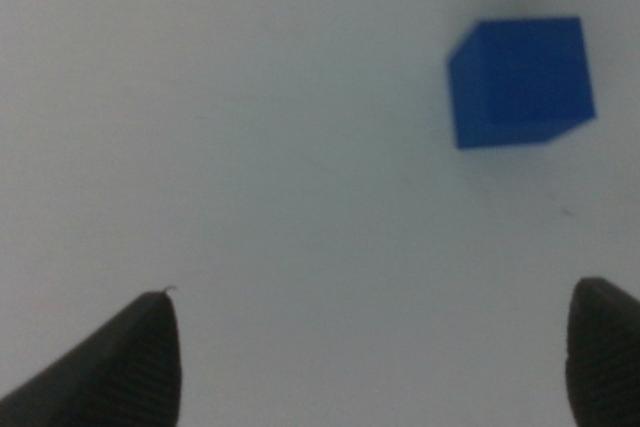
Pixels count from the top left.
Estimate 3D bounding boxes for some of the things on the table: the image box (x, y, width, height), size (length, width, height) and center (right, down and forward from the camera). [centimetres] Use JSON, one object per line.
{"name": "blue cube", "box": [448, 17, 148, 132], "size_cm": [5.5, 5.5, 5.2], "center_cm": [9.6, -6.0, 32.2]}

